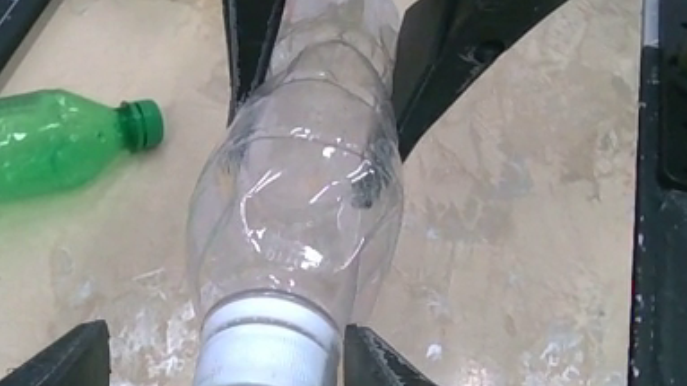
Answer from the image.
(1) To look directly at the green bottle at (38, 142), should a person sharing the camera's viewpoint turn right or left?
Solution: left
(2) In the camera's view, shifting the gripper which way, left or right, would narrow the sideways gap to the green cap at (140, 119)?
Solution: left
